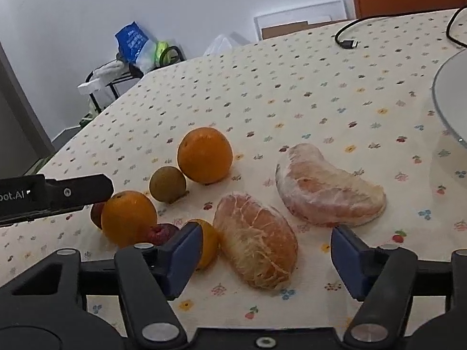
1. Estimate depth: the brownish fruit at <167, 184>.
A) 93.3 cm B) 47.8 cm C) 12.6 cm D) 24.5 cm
D) 24.5 cm
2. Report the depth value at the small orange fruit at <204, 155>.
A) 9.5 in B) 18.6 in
A) 9.5 in
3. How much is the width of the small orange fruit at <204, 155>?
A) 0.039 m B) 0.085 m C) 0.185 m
A) 0.039 m
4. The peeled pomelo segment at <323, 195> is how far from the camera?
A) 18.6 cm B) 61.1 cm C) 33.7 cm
A) 18.6 cm
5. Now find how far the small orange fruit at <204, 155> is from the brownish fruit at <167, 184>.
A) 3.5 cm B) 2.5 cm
A) 3.5 cm
